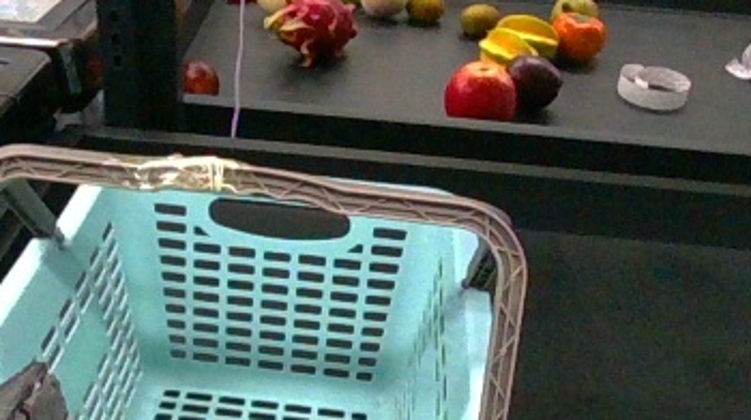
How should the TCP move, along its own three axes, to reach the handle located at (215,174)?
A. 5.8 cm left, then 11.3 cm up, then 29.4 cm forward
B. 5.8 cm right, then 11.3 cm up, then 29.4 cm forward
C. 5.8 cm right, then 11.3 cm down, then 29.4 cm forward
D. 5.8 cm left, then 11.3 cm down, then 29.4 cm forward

D

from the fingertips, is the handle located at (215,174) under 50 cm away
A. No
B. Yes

B

